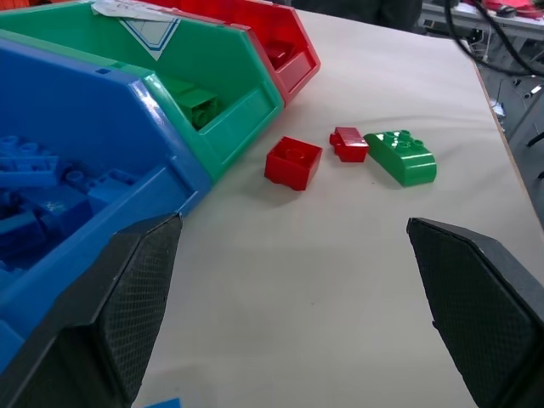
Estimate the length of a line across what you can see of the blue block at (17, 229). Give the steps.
Real span: about 1.9 cm
Edges: (13, 215), (24, 251)
Span in pixels = sqrt((24 - 13)^2 + (251 - 215)^2) = 38 px
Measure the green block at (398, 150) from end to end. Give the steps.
Real span: about 5.7 cm
Edges: (380, 133), (431, 182)
Span in pixels = sqrt((431 - 380)^2 + (182 - 133)^2) = 71 px
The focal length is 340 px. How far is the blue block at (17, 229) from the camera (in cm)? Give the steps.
Distance = focal length * real span / span in pixels = 340 * 1.9 / 38 = 17.0 cm
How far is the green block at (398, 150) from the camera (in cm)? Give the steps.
Distance = focal length * real span / span in pixels = 340 * 5.7 / 71 = 27.3 cm
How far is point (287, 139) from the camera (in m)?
0.248
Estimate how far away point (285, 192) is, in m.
0.235
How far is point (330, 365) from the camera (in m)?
0.146
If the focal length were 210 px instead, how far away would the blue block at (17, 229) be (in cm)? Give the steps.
Distance = focal length * real span / span in pixels = 210 * 1.9 / 38 = 10.5 cm
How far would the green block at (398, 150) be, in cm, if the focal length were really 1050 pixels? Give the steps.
Distance = focal length * real span / span in pixels = 1050 * 5.7 / 71 = 84.3 cm
